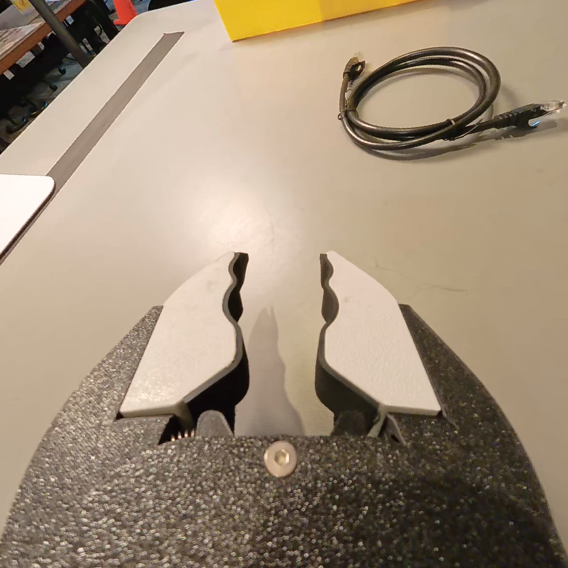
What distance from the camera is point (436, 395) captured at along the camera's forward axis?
0.066 m

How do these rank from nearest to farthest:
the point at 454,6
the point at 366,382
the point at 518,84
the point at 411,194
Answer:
the point at 366,382 < the point at 411,194 < the point at 518,84 < the point at 454,6

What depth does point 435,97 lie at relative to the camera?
0.755 ft

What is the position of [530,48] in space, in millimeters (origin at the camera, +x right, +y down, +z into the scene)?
(213, -204, 228)

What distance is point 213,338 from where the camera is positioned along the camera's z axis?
0.262 feet

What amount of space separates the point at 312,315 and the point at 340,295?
7.7 cm

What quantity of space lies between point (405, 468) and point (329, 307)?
0.191 ft

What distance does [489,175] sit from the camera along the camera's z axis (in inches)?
7.27

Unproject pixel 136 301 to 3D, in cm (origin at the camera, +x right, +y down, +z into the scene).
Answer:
(-11.6, 1.3, 21.1)

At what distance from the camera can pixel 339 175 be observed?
0.716ft

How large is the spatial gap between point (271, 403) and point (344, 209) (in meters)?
0.144

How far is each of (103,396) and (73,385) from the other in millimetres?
171

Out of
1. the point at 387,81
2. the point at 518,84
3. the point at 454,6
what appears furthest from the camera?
the point at 454,6

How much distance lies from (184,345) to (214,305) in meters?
0.018

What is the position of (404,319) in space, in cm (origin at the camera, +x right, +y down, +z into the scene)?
(3.9, 1.1, 8.7)

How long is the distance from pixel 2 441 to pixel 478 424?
0.276m

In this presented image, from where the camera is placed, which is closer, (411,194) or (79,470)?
(79,470)

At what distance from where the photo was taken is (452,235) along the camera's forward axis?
0.173m

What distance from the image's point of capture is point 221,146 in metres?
0.273

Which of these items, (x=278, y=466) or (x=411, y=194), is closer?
(x=278, y=466)

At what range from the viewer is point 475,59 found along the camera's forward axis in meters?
0.212

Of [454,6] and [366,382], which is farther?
[454,6]

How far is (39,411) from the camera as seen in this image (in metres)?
0.189
